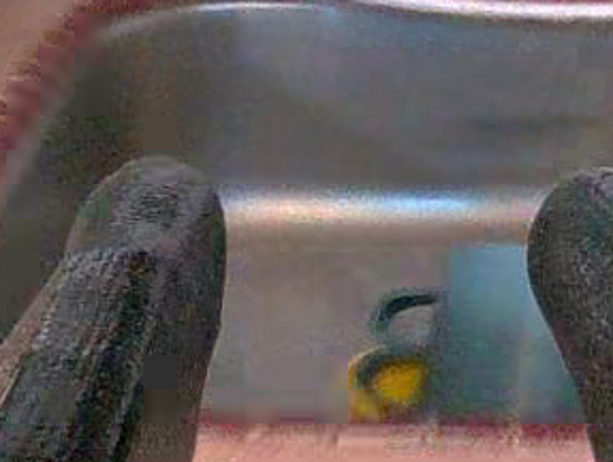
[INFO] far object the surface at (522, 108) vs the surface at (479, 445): the surface at (522, 108)
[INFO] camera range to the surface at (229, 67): 0.478 m
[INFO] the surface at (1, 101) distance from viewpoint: 0.331 m
